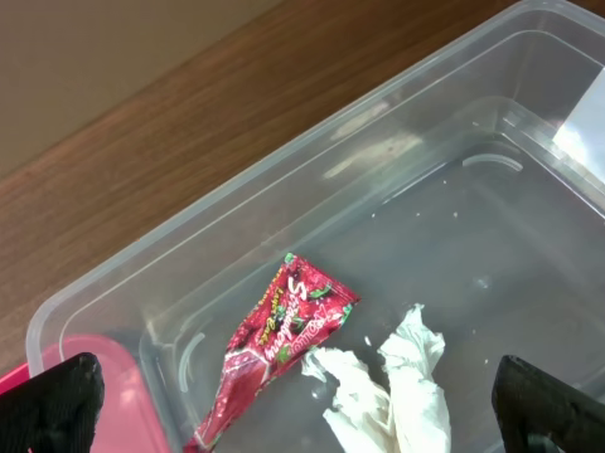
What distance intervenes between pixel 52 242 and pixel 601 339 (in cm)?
39.0

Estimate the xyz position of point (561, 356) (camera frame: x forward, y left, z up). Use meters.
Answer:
(0.229, -0.145, -0.073)

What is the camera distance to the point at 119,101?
38.7 cm

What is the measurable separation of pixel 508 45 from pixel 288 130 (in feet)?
0.559

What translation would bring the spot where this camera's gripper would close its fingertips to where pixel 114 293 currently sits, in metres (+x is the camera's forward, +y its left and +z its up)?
(0.108, 0.093, 0.001)

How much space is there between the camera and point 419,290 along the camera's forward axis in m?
0.256

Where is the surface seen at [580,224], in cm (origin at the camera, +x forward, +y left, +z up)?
(25.5, -17.4, 0.1)

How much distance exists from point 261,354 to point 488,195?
0.180m

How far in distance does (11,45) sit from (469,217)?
362 millimetres

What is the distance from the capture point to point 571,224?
10.09 inches

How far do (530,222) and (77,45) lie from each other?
14.60 inches

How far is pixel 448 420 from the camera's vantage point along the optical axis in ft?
0.673

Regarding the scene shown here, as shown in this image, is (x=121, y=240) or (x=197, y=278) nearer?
(x=197, y=278)

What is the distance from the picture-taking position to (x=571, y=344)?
9.07 inches

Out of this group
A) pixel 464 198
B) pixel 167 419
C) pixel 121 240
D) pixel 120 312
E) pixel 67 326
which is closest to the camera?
pixel 67 326

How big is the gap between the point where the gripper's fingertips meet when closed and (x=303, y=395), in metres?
0.162

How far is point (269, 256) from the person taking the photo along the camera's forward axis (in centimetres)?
27.4

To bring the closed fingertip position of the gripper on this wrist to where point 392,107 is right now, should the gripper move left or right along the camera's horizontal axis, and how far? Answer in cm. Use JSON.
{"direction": "right", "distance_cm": 4.8}

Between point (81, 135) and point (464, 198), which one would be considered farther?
point (81, 135)

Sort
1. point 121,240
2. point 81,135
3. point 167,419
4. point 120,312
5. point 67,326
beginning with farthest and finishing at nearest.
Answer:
point 81,135 > point 121,240 > point 167,419 > point 120,312 > point 67,326

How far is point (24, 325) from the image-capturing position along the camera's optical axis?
302 mm

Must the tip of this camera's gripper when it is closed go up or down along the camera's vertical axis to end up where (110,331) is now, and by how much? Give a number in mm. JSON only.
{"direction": "down", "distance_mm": 26}

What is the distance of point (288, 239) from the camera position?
27.1 centimetres

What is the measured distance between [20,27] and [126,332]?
247mm

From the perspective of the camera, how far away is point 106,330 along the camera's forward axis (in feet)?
0.743

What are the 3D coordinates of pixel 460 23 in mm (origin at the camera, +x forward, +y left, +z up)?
(355, -138, 178)

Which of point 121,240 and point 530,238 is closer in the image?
point 530,238
